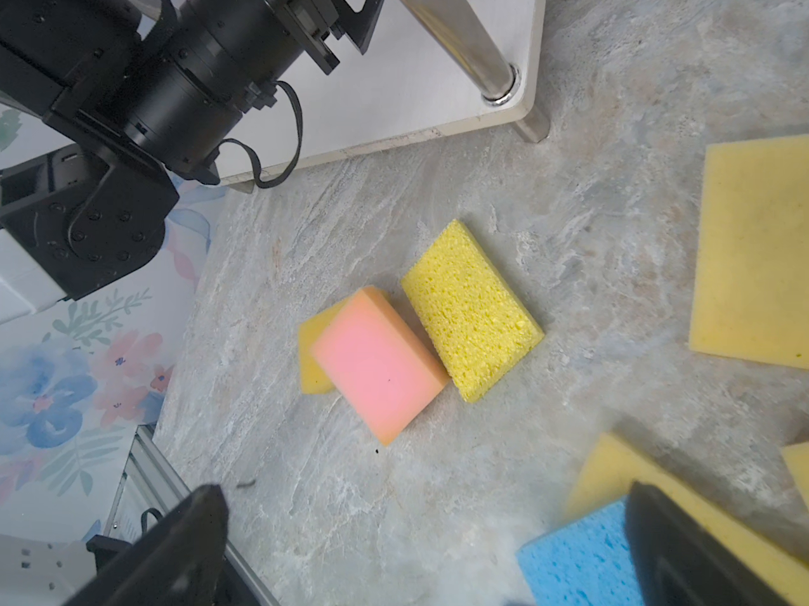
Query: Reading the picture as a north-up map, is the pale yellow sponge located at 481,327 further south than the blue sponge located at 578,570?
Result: no
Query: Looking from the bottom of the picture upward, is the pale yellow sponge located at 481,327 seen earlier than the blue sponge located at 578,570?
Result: no
